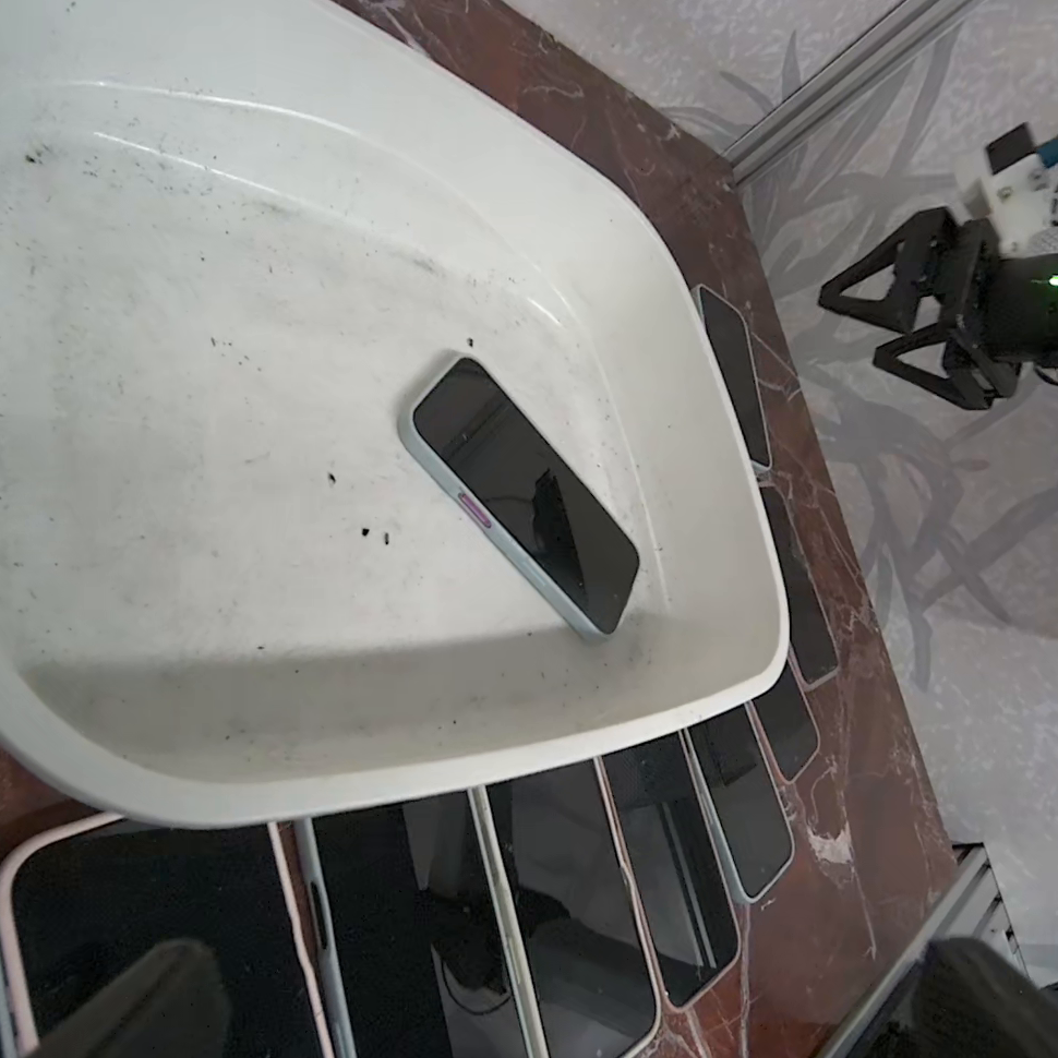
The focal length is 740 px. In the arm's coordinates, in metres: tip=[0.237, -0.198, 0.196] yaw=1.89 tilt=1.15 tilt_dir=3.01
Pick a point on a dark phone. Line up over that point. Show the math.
Dark phone: at (560, 855)
Where the gripper would land: (128, 983)
Gap right in the picture ≈ 0.167 m
Gap up in the picture ≈ 0.048 m
Picture right, in the arm's axes = (cos(yaw), sin(yaw)) = (cos(1.89), sin(1.89)) = (-0.314, 0.949)
Picture up, in the arm's axes = (-sin(yaw), cos(yaw)) = (-0.949, -0.314)
Move = gap right · picture right + gap up · picture up = 0.167 · (-0.314, 0.949) + 0.048 · (-0.949, -0.314) = (-0.098, 0.143) m
New position = tip + move = (0.237, -0.198) + (-0.098, 0.143) = (0.139, -0.055) m
Distance to move = √((-0.098)² + 0.143²) = 0.173 m
Lined up to begin with (within 0.02 m)? 0.173 ≥ 0.02, so no
